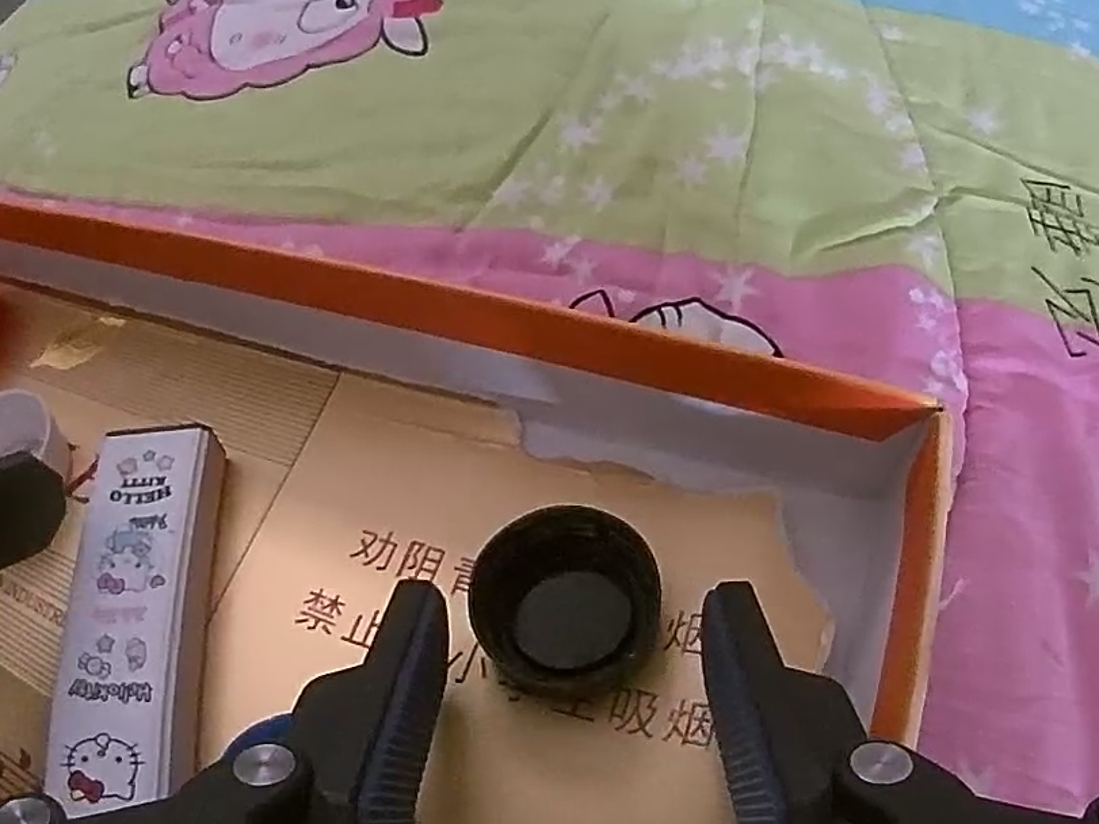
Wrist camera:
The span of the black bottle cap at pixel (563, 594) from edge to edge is 29mm.
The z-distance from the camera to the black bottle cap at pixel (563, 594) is 132mm.
